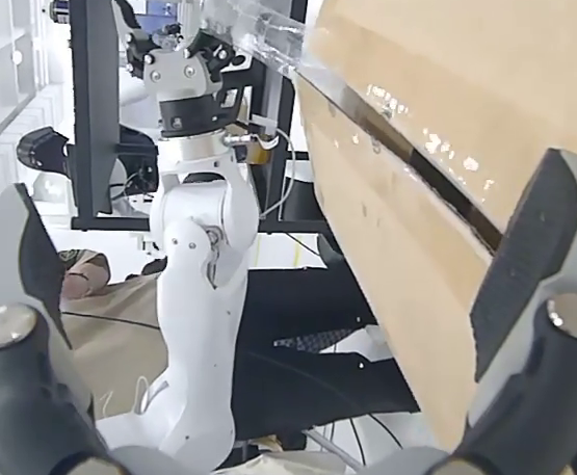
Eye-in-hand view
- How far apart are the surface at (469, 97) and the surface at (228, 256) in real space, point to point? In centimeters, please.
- About 38.3 centimeters.
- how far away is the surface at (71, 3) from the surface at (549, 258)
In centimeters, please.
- About 79.8 centimeters.
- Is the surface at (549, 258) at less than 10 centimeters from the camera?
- Yes.
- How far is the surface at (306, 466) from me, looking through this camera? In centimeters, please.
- About 141.7 centimeters.
